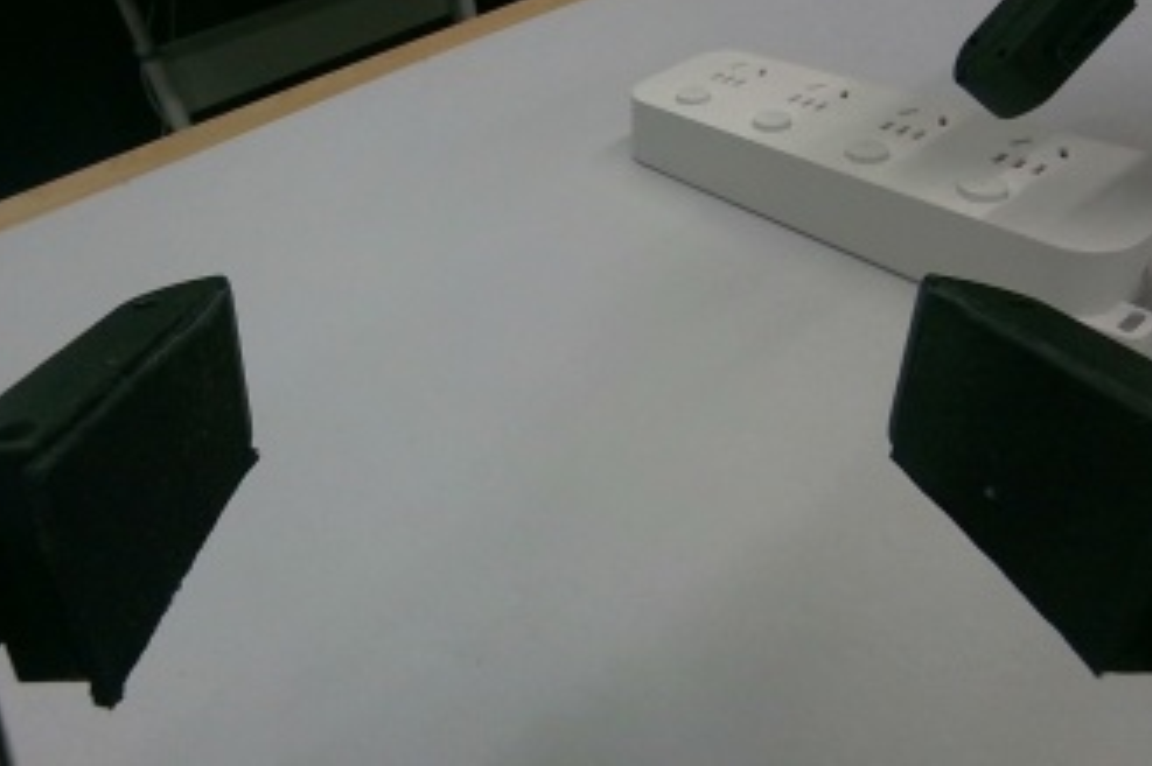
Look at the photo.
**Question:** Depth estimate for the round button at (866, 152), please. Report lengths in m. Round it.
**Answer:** 0.27

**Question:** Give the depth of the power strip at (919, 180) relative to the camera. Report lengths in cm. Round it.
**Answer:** 25

